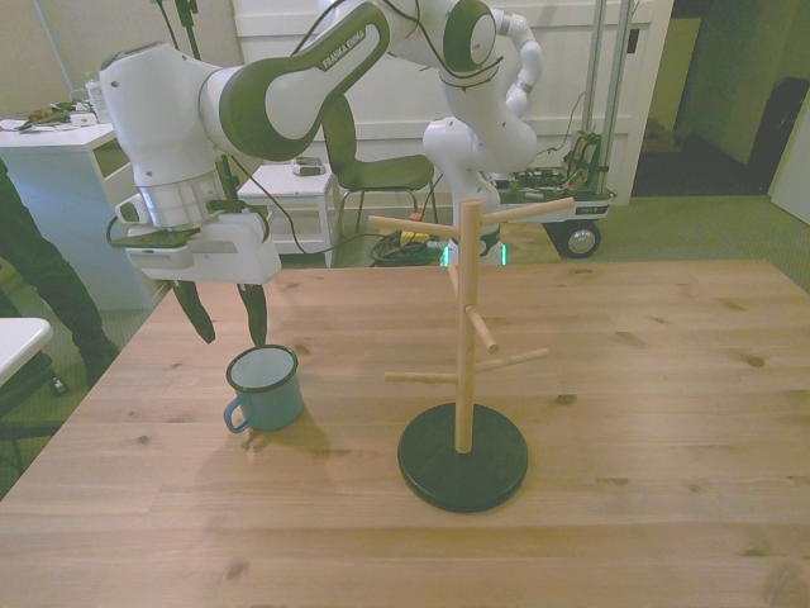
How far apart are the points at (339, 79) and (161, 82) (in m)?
0.18
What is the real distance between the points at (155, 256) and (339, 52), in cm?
33.0
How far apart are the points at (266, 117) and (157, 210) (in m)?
0.16
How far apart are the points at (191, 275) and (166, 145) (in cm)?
16.1
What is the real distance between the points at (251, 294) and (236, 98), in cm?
22.2
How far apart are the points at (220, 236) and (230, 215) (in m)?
0.03
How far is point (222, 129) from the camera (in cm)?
52.0
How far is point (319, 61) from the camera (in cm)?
52.5
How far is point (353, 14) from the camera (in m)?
0.57
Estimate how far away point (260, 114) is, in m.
0.48
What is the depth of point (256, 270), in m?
0.55
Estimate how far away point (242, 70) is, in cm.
49.4
